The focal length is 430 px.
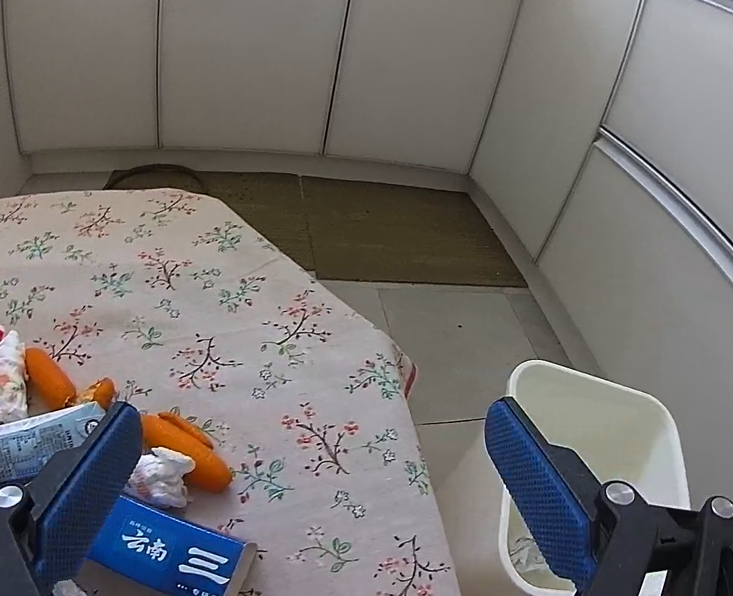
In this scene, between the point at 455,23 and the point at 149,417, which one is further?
the point at 455,23

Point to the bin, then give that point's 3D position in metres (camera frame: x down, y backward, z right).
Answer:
(628, 435), at (0.152, -0.393, 0.297)

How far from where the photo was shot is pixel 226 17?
2.305 feet

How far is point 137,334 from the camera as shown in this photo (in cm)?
30.5

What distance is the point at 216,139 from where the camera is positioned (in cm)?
90.0

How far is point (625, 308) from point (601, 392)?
0.963 feet

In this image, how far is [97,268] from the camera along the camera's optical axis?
33.3cm

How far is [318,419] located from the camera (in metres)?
0.294

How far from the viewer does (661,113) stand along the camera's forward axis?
490mm

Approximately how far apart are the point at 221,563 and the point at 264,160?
96.3 centimetres

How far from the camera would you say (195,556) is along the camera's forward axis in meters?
0.161

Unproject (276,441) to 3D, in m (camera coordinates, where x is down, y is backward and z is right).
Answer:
(0.098, -0.274, -0.059)

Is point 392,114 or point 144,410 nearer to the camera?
point 144,410

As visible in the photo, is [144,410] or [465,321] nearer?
[144,410]

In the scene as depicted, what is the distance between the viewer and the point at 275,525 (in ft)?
0.758

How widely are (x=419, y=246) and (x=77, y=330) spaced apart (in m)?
0.754

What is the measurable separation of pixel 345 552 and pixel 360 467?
62 millimetres

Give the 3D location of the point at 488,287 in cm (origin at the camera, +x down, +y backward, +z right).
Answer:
(-2.1, -89.3, 26.3)
